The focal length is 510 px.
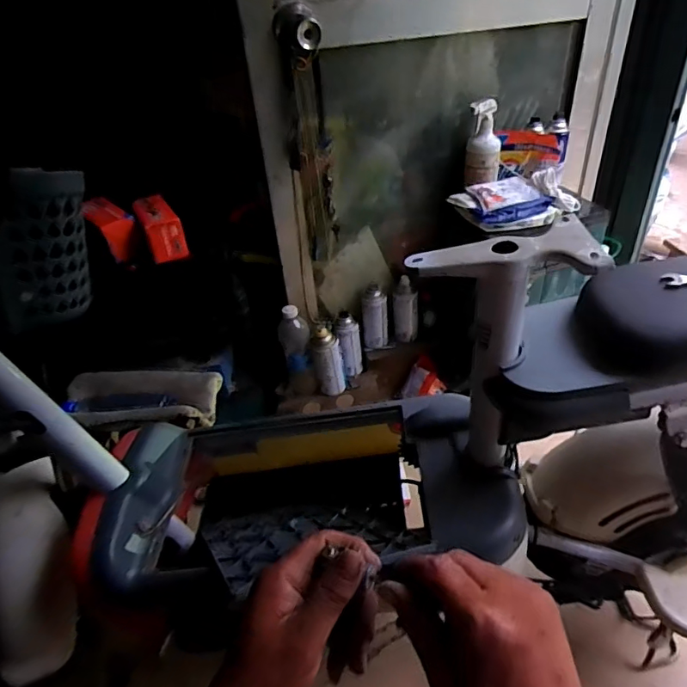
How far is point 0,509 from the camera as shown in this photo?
26.36 inches

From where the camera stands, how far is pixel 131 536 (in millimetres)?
646

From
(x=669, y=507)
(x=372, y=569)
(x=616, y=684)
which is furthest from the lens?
(x=616, y=684)

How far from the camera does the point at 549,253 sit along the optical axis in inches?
18.23

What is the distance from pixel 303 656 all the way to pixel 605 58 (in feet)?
4.124

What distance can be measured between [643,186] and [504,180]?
507 millimetres

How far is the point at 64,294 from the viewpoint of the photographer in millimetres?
680

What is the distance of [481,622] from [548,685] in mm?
54

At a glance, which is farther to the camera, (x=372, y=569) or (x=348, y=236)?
(x=348, y=236)

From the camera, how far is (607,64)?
1.071 meters

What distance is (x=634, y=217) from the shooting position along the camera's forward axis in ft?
4.264

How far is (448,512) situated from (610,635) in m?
0.481

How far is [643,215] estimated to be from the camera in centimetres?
128.3

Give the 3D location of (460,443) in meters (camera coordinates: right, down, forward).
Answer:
(0.159, 0.134, 0.680)

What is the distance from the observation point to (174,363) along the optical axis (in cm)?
105.4

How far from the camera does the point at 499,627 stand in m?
0.296

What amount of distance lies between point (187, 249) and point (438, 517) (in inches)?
26.16

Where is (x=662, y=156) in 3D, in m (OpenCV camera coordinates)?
(0.799, -0.467, 1.195)

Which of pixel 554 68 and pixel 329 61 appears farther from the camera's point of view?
pixel 554 68

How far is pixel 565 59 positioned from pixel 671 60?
33.2cm

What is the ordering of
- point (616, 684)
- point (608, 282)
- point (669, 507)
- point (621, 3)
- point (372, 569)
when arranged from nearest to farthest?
point (372, 569)
point (608, 282)
point (669, 507)
point (616, 684)
point (621, 3)

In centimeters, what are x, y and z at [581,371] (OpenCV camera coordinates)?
(25.6, 2.9, 52.9)

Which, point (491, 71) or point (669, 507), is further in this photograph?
point (491, 71)
